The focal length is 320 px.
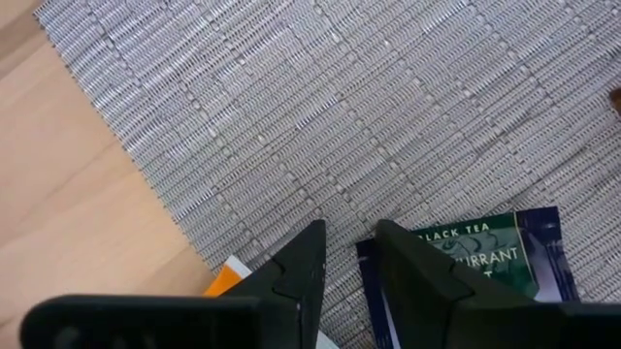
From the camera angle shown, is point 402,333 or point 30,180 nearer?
point 402,333

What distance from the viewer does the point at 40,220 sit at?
0.400ft

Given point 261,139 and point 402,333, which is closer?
point 402,333

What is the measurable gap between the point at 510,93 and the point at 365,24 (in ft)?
0.194

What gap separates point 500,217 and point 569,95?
51 mm

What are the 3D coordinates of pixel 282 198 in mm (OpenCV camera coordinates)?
(-11, 8, 117)

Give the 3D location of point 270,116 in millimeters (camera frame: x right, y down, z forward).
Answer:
(-16, -23, 118)

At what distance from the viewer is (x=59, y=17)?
12.2cm

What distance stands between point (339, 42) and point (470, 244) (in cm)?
8.8

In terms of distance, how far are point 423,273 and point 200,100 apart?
0.099 meters

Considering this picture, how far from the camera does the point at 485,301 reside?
0.178 feet

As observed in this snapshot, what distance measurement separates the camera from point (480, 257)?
0.109 metres

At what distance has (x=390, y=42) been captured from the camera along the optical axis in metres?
0.116

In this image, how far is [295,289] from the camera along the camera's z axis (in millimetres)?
60

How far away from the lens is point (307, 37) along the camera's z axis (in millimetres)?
118

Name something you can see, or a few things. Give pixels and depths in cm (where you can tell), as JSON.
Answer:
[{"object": "grey mat", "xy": [340, 145], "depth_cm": 11.6}, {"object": "dark sachet", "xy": [467, 259]}]

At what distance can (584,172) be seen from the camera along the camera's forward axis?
0.112 metres
